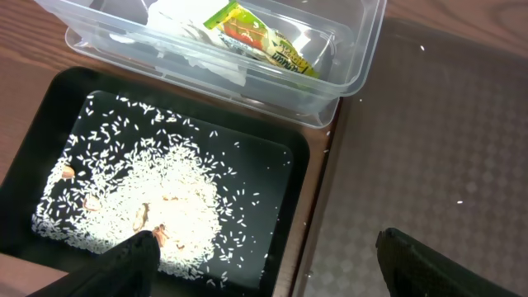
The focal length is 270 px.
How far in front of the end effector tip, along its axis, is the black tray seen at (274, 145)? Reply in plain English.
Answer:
Along the gripper's pointing direction, the black tray seen at (274, 145) lies ahead of the fingertips by 0.209 m.
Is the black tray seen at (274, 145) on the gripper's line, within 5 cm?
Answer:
No.
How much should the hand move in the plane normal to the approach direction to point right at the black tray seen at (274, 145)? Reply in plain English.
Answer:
The in-plane displacement from the gripper axis to the black tray seen at (274, 145) amounts to 0.010 m right and 0.061 m down.
